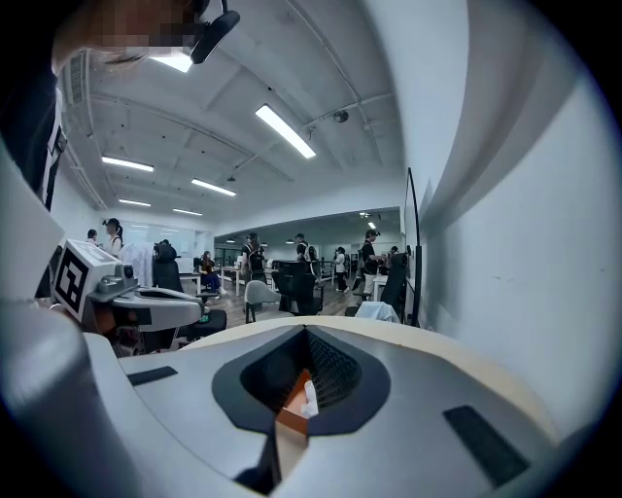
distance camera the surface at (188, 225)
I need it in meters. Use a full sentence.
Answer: The range from the camera to the surface at (188, 225) is 4.94 meters.
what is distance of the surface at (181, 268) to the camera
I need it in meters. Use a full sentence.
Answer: The surface at (181, 268) lies at roughly 1.95 meters from the camera.
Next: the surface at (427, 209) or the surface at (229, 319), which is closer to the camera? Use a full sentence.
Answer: Of the surface at (427, 209) and the surface at (229, 319), nearest the camera position is the surface at (427, 209).
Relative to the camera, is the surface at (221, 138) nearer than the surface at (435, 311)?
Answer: No
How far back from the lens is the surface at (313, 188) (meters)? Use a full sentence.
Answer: The camera sees the surface at (313, 188) at a depth of 3.66 meters.
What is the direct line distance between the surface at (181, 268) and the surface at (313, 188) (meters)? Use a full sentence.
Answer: The segment joining the surface at (181, 268) and the surface at (313, 188) has a length of 3.40 meters.
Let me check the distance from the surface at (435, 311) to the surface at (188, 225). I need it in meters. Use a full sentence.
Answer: The surface at (435, 311) and the surface at (188, 225) are 7.50 meters apart.
